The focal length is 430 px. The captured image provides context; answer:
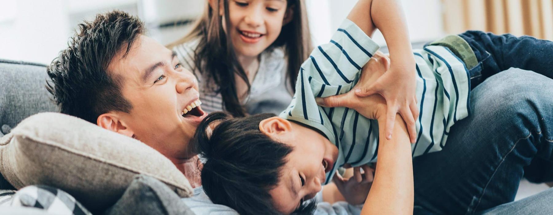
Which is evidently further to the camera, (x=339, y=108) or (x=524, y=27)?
(x=524, y=27)

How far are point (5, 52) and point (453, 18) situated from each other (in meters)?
2.63

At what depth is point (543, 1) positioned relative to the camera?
7.37ft

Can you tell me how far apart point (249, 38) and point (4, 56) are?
5.20 feet

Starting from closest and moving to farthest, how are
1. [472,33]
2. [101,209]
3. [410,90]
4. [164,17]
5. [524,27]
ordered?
[101,209] < [410,90] < [472,33] < [524,27] < [164,17]

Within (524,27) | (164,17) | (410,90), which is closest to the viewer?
(410,90)

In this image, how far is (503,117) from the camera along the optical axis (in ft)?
3.05

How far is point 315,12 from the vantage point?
2.91 m

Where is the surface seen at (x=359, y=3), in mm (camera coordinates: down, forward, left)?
(-250, 1025, -200)

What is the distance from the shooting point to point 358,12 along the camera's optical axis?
3.33ft

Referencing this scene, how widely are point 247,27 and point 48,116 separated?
2.92 feet

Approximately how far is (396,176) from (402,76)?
8.8 inches

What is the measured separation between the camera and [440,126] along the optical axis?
1027 mm

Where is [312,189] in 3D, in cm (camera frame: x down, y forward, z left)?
(18, 95, -8)

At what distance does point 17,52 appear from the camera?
7.79 ft

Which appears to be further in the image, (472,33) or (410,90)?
(472,33)

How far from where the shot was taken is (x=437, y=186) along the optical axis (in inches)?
42.3

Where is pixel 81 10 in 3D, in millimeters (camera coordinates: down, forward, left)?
(-615, 2711, 1241)

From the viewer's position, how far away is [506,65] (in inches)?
43.6

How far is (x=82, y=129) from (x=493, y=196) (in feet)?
3.01

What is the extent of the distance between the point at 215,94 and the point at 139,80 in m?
0.54

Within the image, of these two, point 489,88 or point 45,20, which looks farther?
point 45,20

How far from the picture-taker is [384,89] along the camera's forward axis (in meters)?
0.96
